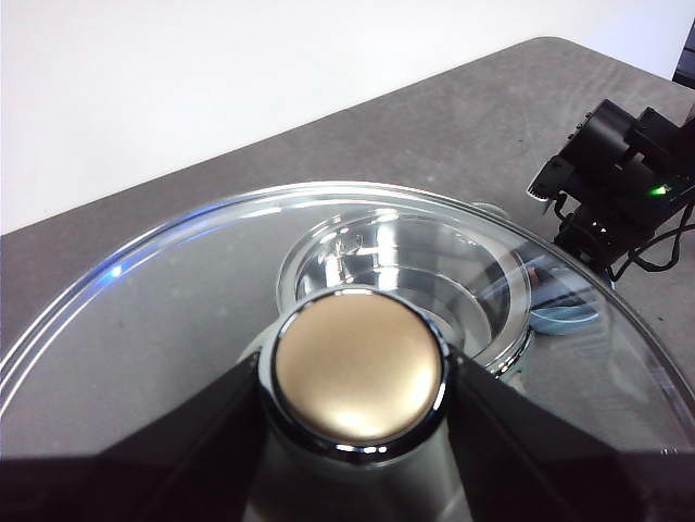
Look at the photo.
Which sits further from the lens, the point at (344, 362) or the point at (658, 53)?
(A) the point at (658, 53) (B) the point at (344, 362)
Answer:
A
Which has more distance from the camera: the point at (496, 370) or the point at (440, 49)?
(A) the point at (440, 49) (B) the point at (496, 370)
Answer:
A
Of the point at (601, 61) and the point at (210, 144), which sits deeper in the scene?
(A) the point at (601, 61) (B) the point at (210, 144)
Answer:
A
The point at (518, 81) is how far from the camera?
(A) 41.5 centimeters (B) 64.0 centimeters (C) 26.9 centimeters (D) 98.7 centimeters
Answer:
D
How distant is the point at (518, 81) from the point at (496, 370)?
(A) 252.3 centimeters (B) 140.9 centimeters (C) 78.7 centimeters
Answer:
C
